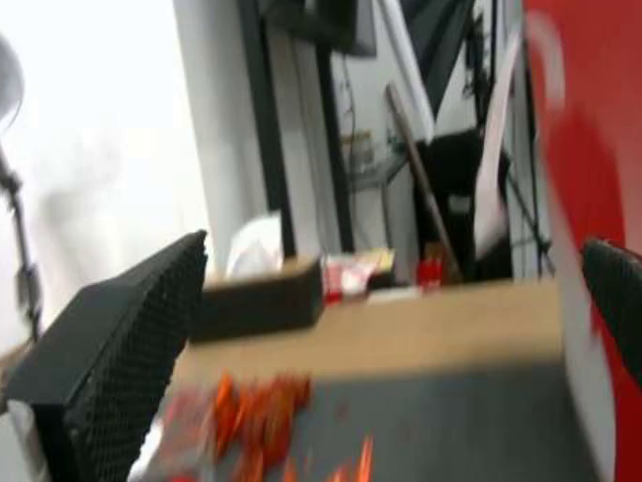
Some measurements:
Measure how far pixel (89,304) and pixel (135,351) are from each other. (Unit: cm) 1.3
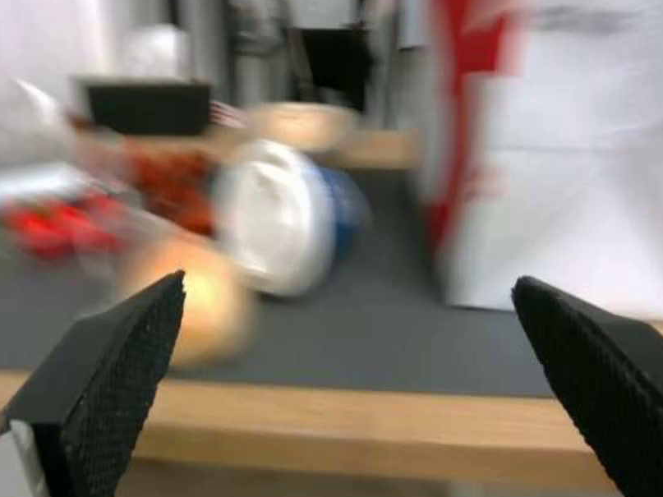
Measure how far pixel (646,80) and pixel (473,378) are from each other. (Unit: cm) 18.4
